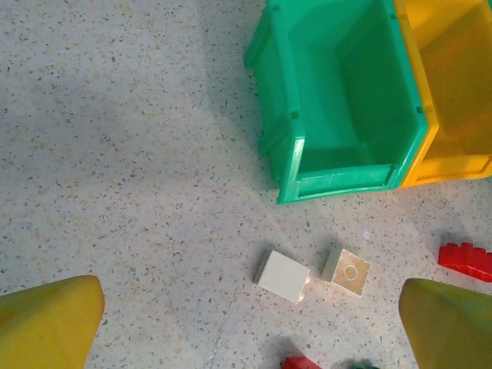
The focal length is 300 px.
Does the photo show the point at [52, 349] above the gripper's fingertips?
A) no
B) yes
A
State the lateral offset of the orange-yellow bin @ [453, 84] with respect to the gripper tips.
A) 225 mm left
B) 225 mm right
B
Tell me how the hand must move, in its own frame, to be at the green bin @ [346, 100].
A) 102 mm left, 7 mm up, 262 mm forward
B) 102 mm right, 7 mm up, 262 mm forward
B
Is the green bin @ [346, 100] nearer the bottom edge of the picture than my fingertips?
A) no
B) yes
A
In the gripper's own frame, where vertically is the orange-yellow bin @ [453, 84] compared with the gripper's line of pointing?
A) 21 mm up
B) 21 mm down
A
